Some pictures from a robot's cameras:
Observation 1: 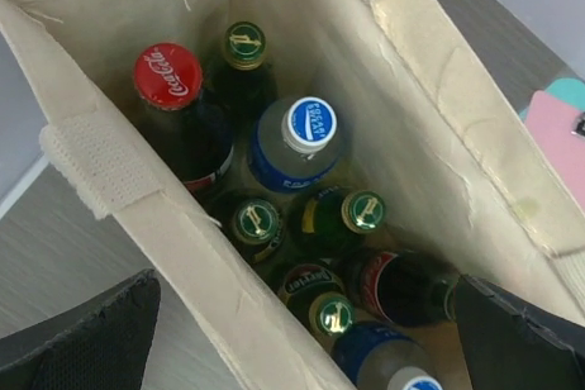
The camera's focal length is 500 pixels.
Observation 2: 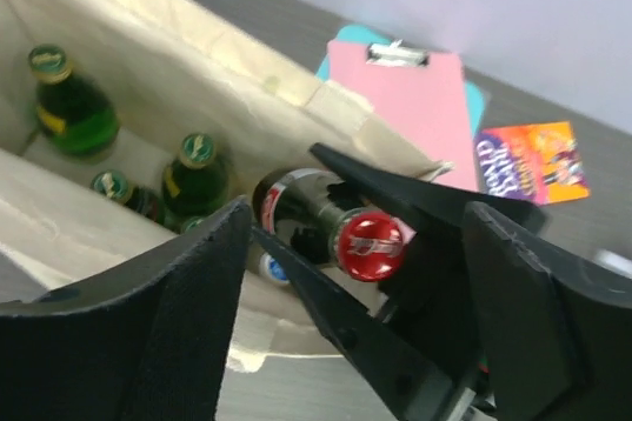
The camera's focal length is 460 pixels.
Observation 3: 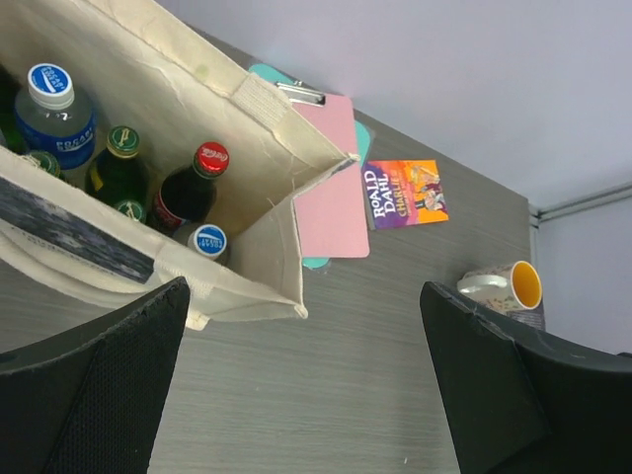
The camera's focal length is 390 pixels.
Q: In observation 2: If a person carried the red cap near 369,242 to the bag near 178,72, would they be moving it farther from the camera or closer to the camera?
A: Farther
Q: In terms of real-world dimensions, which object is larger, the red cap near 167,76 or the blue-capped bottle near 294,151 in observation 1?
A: The blue-capped bottle
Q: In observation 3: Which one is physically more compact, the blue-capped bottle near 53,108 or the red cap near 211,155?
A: The red cap
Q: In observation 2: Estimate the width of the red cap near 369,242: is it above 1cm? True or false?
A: True
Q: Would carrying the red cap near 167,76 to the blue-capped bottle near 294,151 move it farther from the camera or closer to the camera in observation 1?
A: Farther
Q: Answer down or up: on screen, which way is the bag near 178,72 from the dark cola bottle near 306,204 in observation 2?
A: Up
